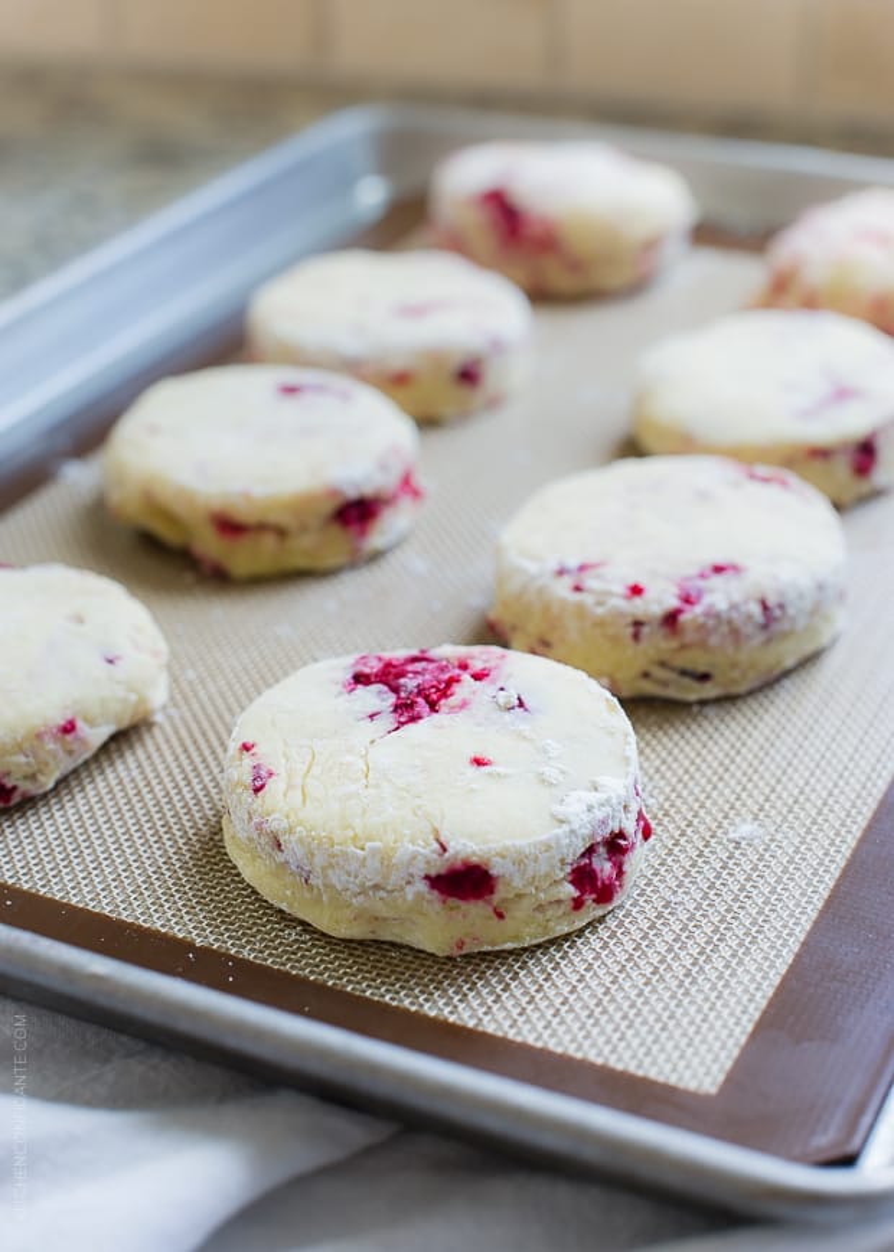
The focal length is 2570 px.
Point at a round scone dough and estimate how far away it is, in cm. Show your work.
Location: (437, 799)
Edges: (227, 788), (642, 808)
Apparent size = sqrt((642 - 227)**2 + (808 - 788)**2) = 415 px
Physical size ~ 6.8 cm
Depth = focal length * physical size / apparent size = 2570 * 6.8 / 415 = 42.1 cm
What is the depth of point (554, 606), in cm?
48.3
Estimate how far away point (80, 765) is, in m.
0.463
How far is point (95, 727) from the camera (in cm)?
45.7
